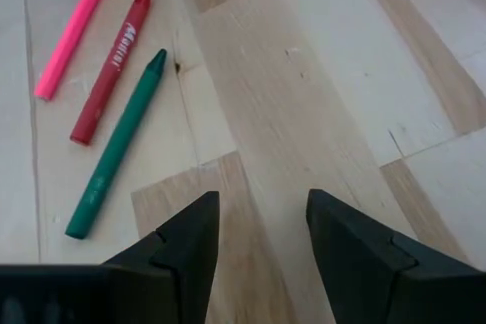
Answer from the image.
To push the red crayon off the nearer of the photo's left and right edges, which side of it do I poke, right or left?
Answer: right
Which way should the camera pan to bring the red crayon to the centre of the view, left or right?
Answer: left
